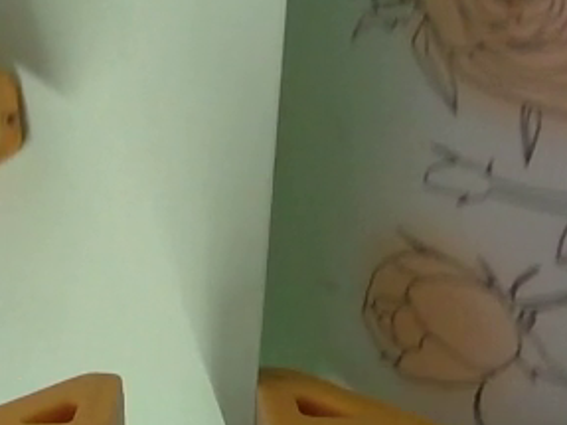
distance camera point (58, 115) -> The camera is 13 centimetres from point (58, 115).
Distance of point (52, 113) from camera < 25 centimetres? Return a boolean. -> true
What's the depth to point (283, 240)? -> Roughly 11 centimetres.
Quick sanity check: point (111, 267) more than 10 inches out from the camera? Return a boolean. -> false
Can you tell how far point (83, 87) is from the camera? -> About 12 centimetres from the camera.
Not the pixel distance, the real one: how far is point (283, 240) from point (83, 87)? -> Approximately 5 centimetres.
